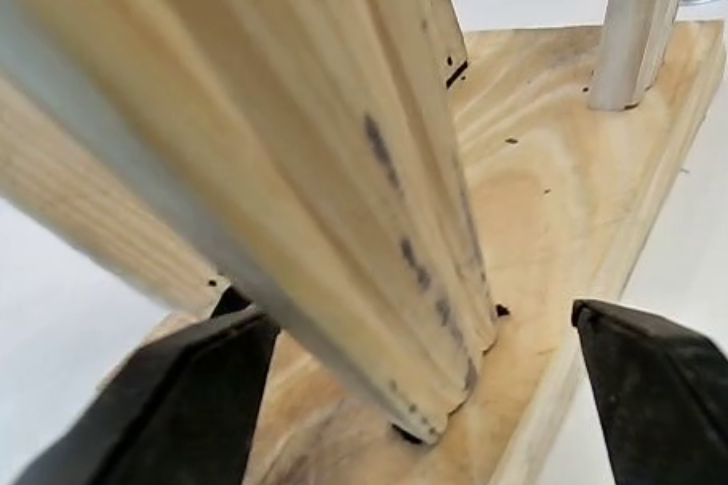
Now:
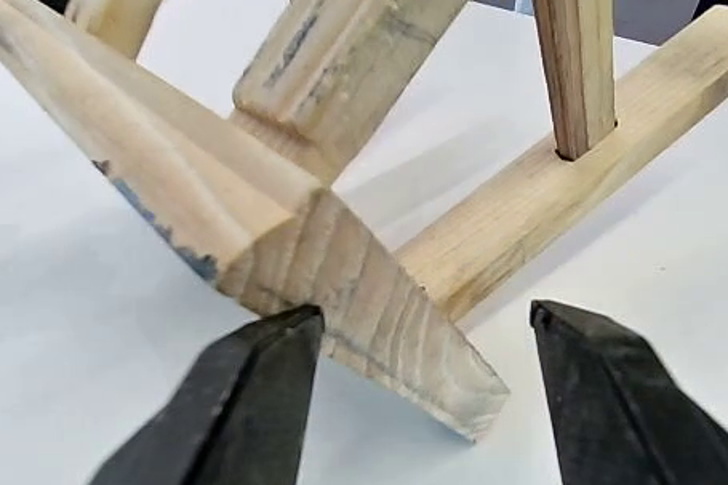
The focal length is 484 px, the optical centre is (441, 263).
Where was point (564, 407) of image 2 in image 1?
on the gripper
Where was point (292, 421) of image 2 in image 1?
on the gripper
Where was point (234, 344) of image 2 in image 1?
on the gripper
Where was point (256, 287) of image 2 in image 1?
moved
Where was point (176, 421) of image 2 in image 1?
on the gripper
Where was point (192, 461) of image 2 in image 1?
on the gripper
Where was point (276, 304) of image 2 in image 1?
on the gripper
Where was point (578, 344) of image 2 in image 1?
on the gripper
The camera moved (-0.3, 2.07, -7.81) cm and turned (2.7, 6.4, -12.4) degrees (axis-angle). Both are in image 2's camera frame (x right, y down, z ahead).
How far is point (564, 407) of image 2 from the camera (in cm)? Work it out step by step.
Same point in image 1: it moves with the camera, so can't triangulate
Estimated depth ≈ 8.6 cm
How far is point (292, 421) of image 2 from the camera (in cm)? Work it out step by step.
Same point in image 1: it moves with the camera, so can't triangulate
Estimated depth ≈ 8.2 cm
